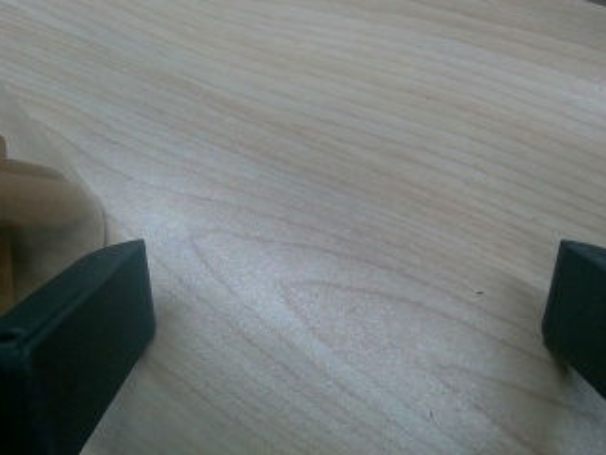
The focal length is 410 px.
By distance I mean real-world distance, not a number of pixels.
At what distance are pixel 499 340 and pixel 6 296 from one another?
0.110 meters

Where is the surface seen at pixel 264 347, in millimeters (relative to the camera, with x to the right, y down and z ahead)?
(-9, 28, 95)

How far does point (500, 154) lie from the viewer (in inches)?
4.64

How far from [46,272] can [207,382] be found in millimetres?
46

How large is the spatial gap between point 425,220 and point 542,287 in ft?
0.106

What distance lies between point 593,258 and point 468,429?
0.142ft

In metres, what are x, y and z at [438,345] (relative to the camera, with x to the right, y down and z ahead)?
(0.031, 0.027, 0.094)

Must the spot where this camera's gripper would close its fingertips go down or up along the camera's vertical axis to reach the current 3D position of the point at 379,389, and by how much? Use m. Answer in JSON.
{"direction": "down", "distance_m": 0.029}

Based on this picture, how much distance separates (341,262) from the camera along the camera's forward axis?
0.104 meters

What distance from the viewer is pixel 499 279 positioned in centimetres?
10.1

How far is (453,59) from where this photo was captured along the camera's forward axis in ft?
0.447

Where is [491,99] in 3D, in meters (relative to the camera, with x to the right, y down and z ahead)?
(0.059, -0.040, 0.128)

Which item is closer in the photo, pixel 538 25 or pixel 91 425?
pixel 91 425

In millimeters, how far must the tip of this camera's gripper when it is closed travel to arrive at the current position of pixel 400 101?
52

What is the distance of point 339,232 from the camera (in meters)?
0.108

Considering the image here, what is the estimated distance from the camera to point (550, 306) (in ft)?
0.264

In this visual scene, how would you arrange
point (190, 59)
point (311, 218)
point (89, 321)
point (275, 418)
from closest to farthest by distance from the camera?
1. point (89, 321)
2. point (275, 418)
3. point (311, 218)
4. point (190, 59)

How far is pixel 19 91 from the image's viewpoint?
0.134 metres

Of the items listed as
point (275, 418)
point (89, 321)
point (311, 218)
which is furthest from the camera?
point (311, 218)

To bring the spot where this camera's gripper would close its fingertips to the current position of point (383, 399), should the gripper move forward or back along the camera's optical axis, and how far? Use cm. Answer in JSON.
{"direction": "back", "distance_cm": 2.3}

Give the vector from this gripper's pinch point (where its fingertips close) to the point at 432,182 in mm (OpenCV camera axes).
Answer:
(25, -19, 2)

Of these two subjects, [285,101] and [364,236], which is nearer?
[364,236]

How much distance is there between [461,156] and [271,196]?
56mm

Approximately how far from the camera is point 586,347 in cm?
7.3

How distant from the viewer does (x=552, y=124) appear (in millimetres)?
123

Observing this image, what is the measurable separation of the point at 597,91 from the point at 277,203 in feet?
0.356
